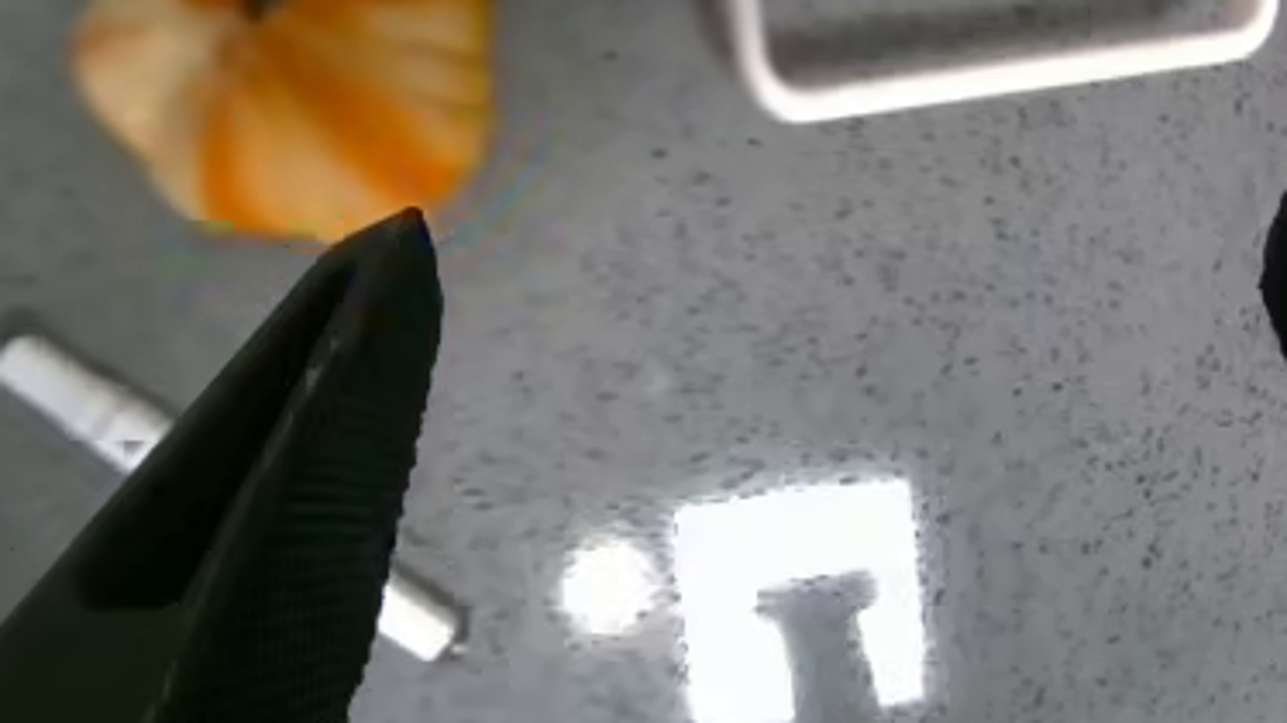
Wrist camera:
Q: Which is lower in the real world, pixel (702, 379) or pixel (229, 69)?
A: Pixel (702, 379).
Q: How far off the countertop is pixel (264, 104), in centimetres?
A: Approx. 4.5 cm.
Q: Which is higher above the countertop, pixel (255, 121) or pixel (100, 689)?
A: Pixel (100, 689).
